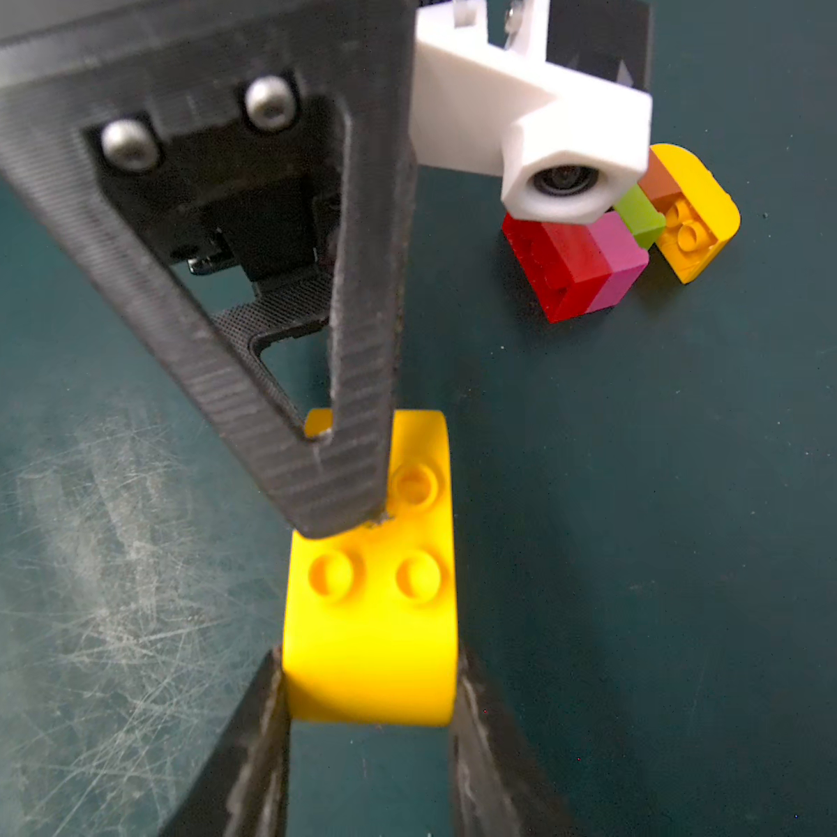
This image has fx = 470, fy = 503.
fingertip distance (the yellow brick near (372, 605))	19 mm
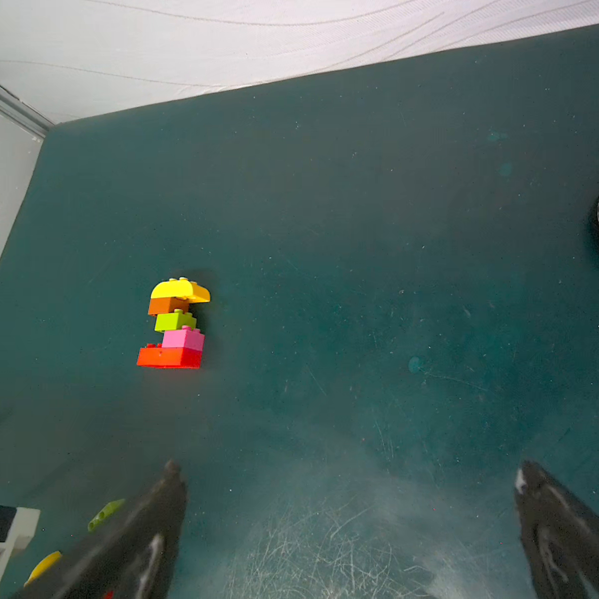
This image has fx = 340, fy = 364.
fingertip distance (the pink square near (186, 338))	352 mm
